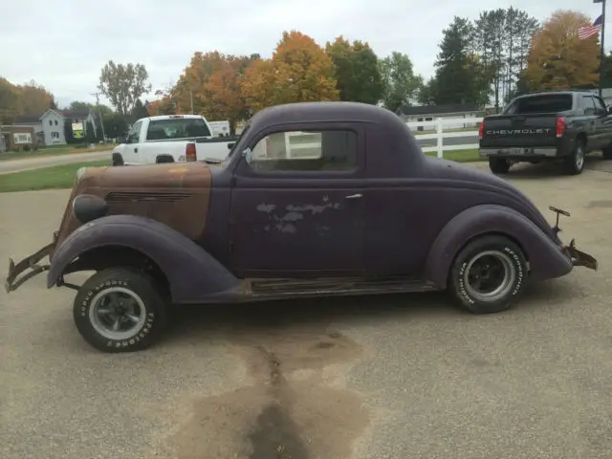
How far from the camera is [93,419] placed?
10.9 feet

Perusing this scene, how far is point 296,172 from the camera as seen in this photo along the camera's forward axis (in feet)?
14.9

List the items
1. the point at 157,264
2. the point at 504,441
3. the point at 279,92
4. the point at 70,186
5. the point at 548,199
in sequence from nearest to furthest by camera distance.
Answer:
the point at 504,441 < the point at 157,264 < the point at 548,199 < the point at 70,186 < the point at 279,92

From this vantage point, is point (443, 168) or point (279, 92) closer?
point (443, 168)

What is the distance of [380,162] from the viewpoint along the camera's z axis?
4.61 m

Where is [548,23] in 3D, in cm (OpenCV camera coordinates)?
(2873, -2442, 6694)

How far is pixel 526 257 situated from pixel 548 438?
2.14 m

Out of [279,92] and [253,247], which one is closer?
[253,247]

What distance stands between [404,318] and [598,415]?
182 centimetres

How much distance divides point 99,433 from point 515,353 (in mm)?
2790

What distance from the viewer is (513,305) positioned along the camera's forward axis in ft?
16.1

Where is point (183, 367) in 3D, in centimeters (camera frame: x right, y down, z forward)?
(-87, 98, 401)

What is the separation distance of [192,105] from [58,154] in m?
14.4

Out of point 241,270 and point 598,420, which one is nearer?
point 598,420

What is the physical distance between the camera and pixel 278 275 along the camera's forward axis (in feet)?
15.2

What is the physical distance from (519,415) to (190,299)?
2.43 metres

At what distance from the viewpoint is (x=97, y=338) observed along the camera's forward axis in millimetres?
4246

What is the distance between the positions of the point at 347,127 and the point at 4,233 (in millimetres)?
6860

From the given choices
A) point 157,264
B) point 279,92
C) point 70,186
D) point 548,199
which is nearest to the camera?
point 157,264

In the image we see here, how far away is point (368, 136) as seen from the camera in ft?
15.2

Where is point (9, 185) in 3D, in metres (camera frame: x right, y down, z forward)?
(-9.19, -1.38, 17.48)

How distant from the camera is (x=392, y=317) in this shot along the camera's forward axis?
4812mm

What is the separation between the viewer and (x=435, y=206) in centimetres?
471
